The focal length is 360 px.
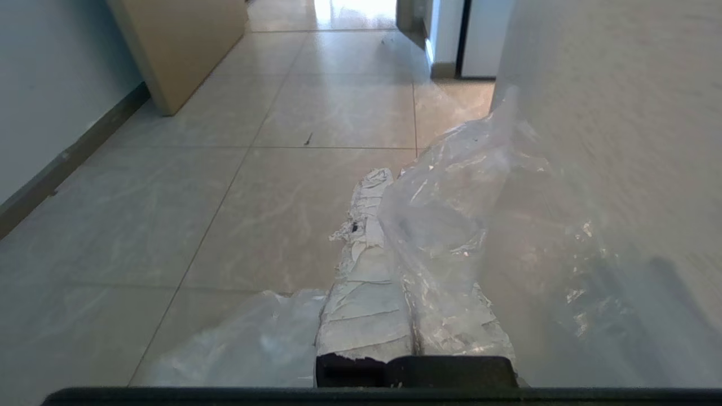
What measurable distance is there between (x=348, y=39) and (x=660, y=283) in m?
2.187

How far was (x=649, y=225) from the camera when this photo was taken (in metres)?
0.188

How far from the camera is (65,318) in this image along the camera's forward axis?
86.0 centimetres

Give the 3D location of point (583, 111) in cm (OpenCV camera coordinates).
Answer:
(15.8, -6.7, 25.8)

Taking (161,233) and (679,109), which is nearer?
(679,109)

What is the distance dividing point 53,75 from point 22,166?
1.081ft

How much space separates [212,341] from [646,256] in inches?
32.52

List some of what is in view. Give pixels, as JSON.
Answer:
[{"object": "trash bag", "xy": [468, 225]}]

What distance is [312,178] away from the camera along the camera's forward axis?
120.5cm

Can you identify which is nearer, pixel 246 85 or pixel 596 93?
pixel 596 93

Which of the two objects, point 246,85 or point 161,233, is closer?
point 161,233

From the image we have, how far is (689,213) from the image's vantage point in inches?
6.38

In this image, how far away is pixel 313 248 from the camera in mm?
986

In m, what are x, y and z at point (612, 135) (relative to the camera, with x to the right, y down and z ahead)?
(0.154, -0.043, 0.223)

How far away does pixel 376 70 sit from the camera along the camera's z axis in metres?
1.789

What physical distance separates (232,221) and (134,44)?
82.4 cm

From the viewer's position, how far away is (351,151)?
130.4 centimetres

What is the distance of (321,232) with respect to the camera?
102.9cm
